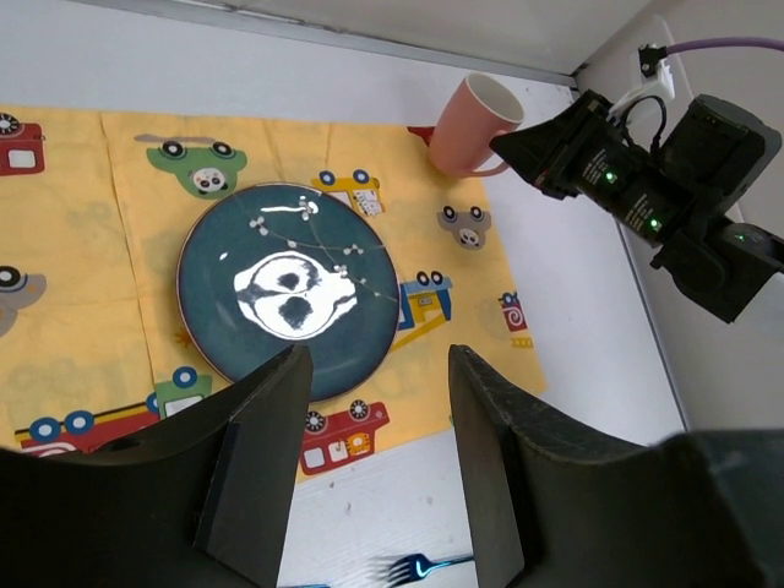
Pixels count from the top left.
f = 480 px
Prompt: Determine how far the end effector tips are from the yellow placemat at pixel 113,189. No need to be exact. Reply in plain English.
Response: approx 0.37 m

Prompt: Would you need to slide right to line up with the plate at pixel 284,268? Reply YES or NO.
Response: NO

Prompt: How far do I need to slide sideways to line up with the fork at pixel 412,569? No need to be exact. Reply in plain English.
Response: Looks like 0.02 m to the right.

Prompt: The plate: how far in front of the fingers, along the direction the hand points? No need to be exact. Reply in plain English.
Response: Around 0.23 m forward.

